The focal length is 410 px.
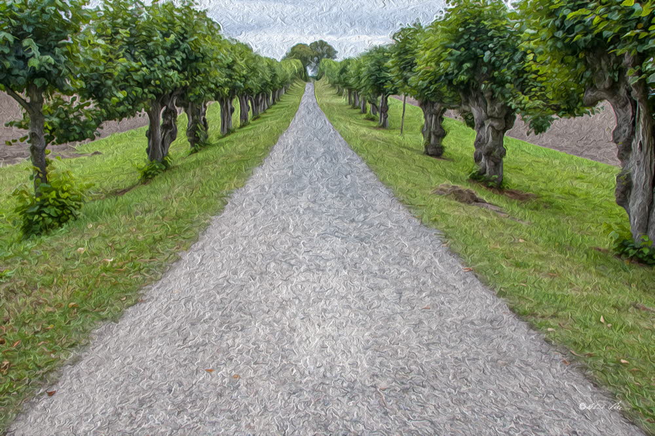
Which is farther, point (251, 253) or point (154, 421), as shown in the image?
point (251, 253)

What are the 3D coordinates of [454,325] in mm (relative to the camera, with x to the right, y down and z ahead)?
(1858, 1572, 6016)

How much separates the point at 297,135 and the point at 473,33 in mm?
8206

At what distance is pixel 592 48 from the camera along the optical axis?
9156 mm

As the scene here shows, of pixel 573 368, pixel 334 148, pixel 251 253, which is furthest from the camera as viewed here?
pixel 334 148

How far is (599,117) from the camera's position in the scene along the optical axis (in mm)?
35531

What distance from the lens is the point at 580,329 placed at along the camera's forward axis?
19.2 ft

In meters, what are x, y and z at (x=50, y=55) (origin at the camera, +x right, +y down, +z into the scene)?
(-6.06, -3.56, 9.02)

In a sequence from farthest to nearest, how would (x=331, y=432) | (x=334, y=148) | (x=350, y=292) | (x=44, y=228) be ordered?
1. (x=334, y=148)
2. (x=44, y=228)
3. (x=350, y=292)
4. (x=331, y=432)

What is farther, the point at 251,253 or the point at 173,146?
the point at 173,146

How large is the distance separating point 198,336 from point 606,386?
5199 mm

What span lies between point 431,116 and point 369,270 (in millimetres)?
19006

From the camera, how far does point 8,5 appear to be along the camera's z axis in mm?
8383

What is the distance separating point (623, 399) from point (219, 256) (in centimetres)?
648

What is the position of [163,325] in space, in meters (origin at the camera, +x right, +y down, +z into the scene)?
(-2.40, 1.58, 6.04)

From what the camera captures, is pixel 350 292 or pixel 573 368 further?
pixel 350 292

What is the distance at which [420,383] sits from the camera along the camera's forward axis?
4.93 metres

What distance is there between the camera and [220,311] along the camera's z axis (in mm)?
6383

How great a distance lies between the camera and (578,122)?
117ft

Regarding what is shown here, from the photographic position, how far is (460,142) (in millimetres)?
33812

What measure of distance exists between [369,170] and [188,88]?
9364 millimetres

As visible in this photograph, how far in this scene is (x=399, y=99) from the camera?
7756 cm

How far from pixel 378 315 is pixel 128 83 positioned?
12.1 metres
